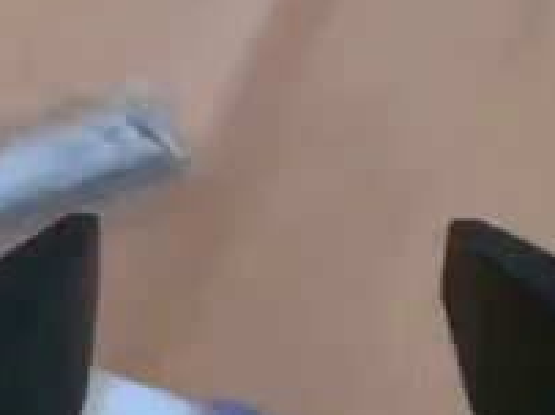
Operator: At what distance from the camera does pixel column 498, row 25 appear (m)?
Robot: 0.251
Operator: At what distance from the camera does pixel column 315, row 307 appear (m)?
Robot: 0.196
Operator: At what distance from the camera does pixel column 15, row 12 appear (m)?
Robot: 0.207
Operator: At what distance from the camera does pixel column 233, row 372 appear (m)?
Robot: 0.185
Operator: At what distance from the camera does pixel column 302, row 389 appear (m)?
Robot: 0.187
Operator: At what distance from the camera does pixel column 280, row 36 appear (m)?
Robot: 0.227
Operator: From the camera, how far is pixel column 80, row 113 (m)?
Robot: 0.200
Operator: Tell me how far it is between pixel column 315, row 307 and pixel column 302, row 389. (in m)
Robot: 0.018
